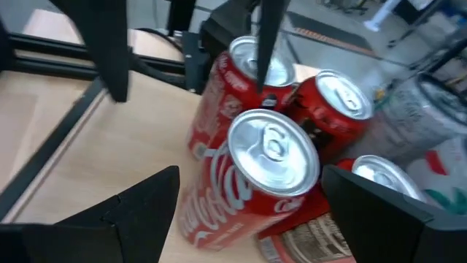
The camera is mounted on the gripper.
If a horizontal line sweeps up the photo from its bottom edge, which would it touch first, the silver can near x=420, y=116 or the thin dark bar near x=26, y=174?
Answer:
the thin dark bar
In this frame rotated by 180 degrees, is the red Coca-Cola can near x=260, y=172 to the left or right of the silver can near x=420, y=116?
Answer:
right
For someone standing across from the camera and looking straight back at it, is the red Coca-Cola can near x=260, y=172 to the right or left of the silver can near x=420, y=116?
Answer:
right
